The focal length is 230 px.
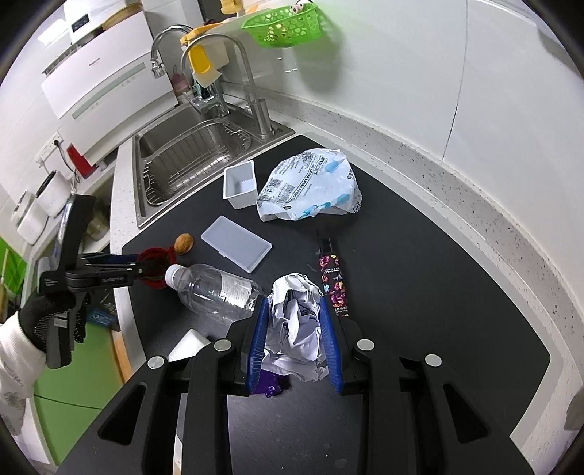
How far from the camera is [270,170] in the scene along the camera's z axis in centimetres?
39.4

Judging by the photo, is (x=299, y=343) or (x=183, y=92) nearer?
(x=299, y=343)

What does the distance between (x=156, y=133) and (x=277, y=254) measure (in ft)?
3.152

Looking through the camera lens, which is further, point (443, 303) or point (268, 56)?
point (268, 56)

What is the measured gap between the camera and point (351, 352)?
0.254 feet

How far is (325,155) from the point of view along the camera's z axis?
1.001 ft

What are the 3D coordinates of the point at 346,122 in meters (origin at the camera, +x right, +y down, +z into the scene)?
(0.103, -0.240, 0.377)

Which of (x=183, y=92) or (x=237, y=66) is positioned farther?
(x=183, y=92)

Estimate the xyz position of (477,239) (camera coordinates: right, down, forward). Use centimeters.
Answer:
(27.8, -1.3, 25.4)

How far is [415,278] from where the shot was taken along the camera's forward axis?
0.809ft

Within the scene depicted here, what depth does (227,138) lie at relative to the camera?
0.590 meters

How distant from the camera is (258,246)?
29.8 centimetres

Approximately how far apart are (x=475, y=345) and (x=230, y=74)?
0.989 meters

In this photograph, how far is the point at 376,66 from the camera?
0.244 metres

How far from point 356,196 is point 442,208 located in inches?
5.97

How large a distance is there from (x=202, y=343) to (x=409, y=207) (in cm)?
33.1

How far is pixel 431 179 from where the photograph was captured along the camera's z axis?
0.961 feet

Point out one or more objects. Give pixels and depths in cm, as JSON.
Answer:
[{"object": "purple scrap", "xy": [268, 385], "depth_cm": 19.2}, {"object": "crumpled paper ball", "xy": [294, 329], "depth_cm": 10.9}]
